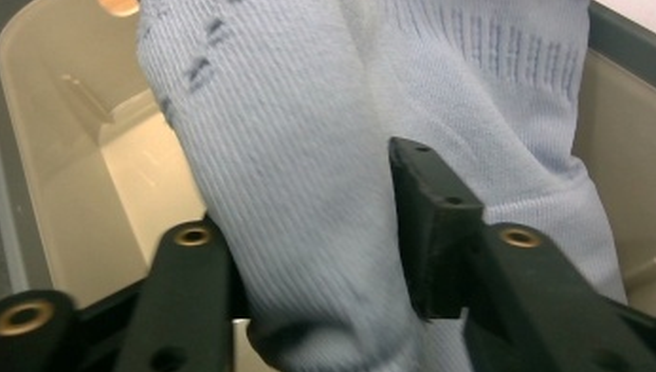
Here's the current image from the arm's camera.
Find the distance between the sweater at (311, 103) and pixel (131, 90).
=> About 21.8 cm apart.
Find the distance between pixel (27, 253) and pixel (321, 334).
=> About 9.5 cm apart.
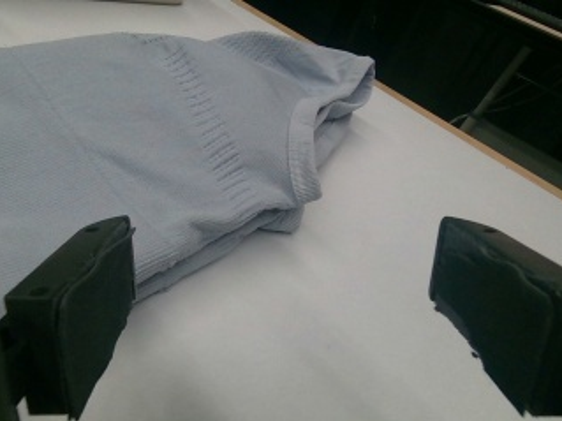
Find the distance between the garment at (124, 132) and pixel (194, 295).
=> About 8.5 cm apart.
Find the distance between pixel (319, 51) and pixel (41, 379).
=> About 30.3 cm apart.
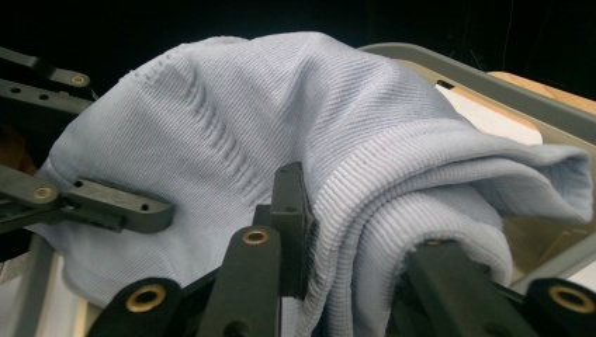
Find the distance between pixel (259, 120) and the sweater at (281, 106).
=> About 1.3 cm apart.
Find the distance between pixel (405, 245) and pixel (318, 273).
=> About 2.3 cm apart.
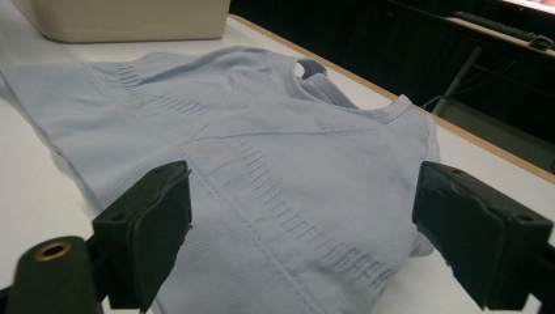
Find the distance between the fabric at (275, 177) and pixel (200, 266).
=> About 7.0 cm apart.
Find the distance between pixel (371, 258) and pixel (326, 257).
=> About 2.2 cm apart.
